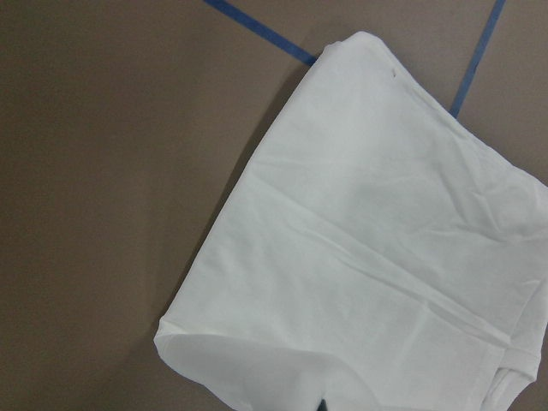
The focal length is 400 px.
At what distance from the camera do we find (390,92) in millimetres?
365

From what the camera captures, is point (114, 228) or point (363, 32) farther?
point (363, 32)

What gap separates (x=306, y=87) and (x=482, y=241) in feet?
0.744

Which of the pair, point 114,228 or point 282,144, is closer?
point 114,228

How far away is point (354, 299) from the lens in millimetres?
358

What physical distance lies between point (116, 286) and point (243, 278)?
0.101 meters

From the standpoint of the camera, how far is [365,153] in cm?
36.0

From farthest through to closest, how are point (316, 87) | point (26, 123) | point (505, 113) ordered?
point (505, 113), point (316, 87), point (26, 123)

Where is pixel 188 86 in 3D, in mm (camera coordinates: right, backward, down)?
(-70, -324, -99)

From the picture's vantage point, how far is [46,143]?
300 millimetres

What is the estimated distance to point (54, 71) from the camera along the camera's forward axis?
0.988ft

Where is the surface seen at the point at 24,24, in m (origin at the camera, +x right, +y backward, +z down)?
(-0.187, -0.296, -0.137)

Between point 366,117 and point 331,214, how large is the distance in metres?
0.094

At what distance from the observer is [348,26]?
0.357m

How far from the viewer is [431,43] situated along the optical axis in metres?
0.377

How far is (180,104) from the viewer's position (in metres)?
0.322

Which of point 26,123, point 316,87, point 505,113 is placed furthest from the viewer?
point 505,113

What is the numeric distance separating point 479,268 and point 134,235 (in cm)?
32.1

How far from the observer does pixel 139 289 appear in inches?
12.44

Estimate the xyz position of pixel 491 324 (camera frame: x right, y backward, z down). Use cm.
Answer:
(21.3, -39.1, 11.4)

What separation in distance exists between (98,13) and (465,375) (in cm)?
45.6

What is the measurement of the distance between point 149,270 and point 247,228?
8.6 centimetres
